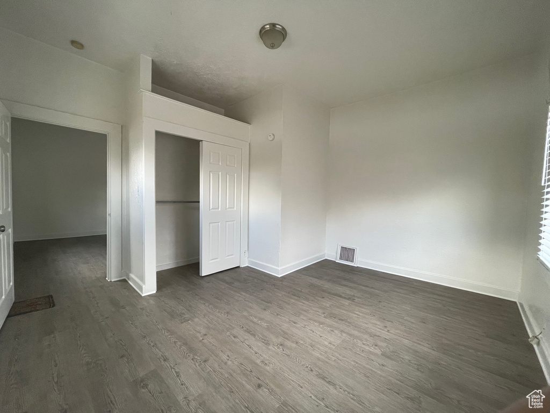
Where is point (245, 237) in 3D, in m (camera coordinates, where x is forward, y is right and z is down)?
(3.94, -0.53, 0.55)

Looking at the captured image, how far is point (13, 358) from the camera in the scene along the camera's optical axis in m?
1.68

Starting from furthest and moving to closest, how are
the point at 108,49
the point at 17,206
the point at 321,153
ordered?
the point at 17,206 > the point at 321,153 > the point at 108,49

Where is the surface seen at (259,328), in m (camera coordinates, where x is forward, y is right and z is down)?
(2.14, -0.15, 1.19)

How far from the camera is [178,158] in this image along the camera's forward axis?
3.89 meters

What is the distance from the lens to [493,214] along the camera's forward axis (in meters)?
2.84

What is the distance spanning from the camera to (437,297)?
286 cm

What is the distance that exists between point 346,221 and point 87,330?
3881mm

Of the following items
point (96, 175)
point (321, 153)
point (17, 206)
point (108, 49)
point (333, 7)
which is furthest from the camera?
point (96, 175)

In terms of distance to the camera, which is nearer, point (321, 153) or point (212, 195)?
point (212, 195)

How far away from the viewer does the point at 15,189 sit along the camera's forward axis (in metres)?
5.61

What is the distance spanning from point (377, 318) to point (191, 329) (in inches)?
75.7

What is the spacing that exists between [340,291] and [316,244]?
134cm

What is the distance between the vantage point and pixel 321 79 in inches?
129

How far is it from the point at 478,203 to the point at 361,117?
2198 mm

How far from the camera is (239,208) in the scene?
12.6 ft

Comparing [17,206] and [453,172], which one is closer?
[453,172]

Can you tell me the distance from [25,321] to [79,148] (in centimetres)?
615

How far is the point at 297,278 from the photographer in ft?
11.3

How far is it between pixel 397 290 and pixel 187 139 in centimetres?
416

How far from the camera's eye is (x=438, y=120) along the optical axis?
321 cm

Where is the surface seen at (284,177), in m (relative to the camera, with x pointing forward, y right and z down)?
(3.50, 0.16, -0.47)

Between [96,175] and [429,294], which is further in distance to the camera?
[96,175]
